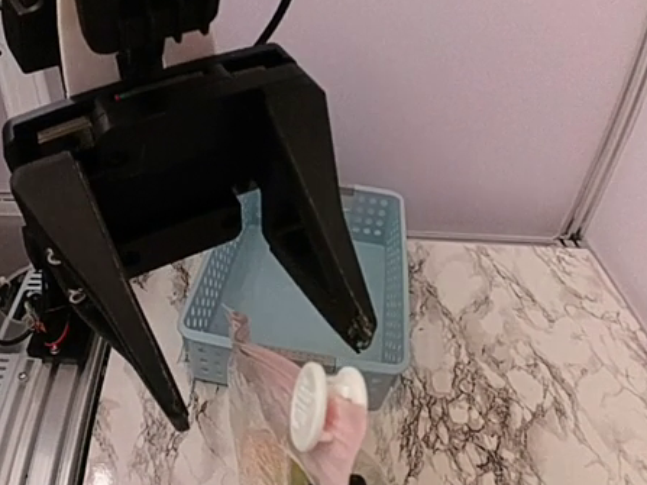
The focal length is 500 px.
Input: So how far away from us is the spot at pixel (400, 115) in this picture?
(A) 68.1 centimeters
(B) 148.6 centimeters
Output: (A)
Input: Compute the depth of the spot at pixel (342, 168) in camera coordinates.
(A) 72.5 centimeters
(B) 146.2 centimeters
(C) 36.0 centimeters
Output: (A)
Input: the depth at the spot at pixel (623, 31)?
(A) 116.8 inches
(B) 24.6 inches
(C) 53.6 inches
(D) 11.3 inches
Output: (B)
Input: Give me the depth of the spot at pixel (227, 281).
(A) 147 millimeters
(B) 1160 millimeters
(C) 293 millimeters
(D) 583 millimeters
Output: (D)
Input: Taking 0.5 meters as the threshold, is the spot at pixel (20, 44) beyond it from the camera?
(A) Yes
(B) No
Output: (B)
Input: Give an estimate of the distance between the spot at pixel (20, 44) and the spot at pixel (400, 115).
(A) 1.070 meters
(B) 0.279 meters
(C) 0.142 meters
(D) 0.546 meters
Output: (D)
